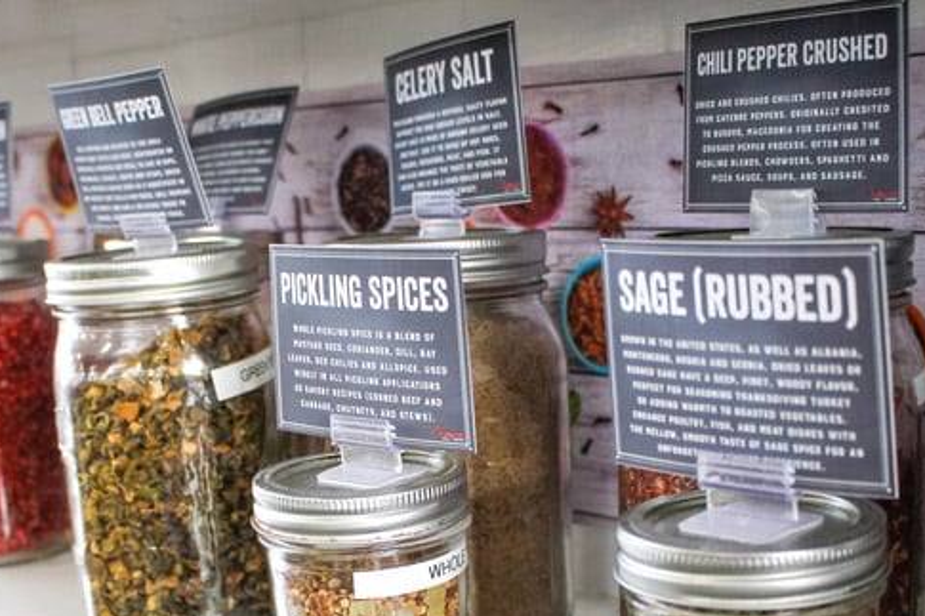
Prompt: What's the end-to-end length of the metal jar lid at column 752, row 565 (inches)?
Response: Approximately 3.5 inches.

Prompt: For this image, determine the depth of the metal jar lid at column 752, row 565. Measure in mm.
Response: The metal jar lid at column 752, row 565 sits about 714 millimeters away.

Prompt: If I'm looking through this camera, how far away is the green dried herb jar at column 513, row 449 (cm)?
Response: 88.3 centimeters from the camera.

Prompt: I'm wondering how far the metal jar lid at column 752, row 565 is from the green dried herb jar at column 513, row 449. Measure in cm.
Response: They're about 18.5 centimeters apart.

